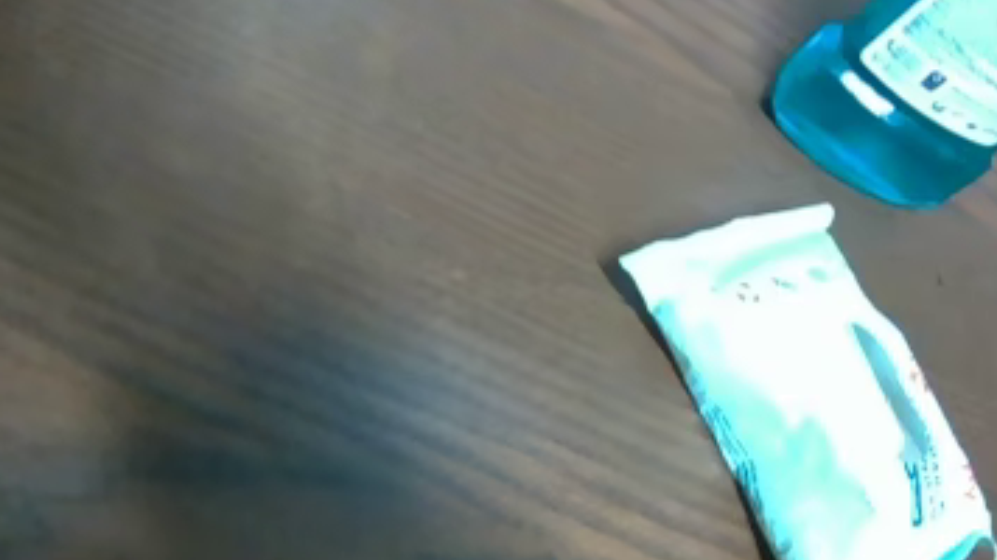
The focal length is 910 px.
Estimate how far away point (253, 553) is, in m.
0.200
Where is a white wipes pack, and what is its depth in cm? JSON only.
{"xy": [799, 368], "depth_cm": 24.1}
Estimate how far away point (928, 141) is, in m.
0.299
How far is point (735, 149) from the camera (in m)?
0.306
